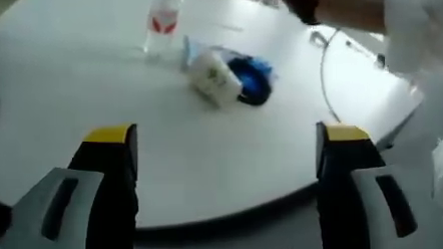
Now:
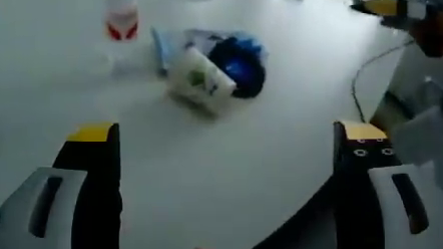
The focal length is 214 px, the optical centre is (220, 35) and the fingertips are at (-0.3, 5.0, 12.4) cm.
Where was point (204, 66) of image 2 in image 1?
[219, 66]
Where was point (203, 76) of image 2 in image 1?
[217, 72]
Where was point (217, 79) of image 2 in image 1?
[228, 77]
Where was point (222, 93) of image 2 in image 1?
[229, 88]
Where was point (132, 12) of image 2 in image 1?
[174, 12]
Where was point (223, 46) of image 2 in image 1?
[240, 61]
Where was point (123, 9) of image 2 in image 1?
[168, 8]
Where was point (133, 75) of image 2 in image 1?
[162, 66]
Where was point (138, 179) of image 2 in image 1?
[152, 144]
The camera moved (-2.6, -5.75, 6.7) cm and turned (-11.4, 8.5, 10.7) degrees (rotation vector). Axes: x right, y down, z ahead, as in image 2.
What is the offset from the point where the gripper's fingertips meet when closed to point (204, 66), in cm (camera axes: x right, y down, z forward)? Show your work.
In image 1: (219, 66)
Lens distortion: small
Without the rotation = (219, 66) rotated by (11.4, -8.5, -10.7) degrees = (189, 26)
Shift in y = 26 - 66 = -40 px
Pixels from centre = 26 - 35 = -9 px
Depth = (focal length * move down - pixels from centre * move ahead) / shift = (214 * (-5.75) - (-9) * 6.7) / (-40) = (-1230.5 - (-60.3)) / (-40) = -1170.2 / (-40) = 29.3 cm
Right of the camera ≈ -2.3 cm
Down from the camera ≈ 4.4 cm
From the fingertips = (right, down, depth) - fingertips = (-2.3, 4.4, 29.3) - (-0.3, 5.0, 12.4) = (-2.0, -0.6, 16.9) cm
Between the fingers? no
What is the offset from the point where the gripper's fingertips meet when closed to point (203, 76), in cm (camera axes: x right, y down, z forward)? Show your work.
In image 1: (217, 72)
Lens distortion: small
Without the rotation = (217, 72) rotated by (11.4, -8.5, -10.7) degrees = (188, 32)
Shift in y = 32 - 76 = -44 px
Pixels from centre = 32 - 35 = -3 px
Depth = (focal length * move down - pixels from centre * move ahead) / shift = (214 * (-5.75) - (-3) * 6.7) / (-44) = (-1230.5 - (-20.1)) / (-44) = -1210.4 / (-44) = 27.5 cm
Right of the camera = (x - centre x) * depth / focal length = (203 - 220) * 27.5 / 214 = -2.2 cm
Down from the camera = (y - centre y) * depth / focal length = (76 - 35) * 27.5 / 214 = 5.3 cm
From the fingertips = (right, down, depth) - fingertips = (-2.2, 5.3, 27.5) - (-0.3, 5.0, 12.4) = (-1.9, 0.3, 15.1) cm
Between the fingers? no
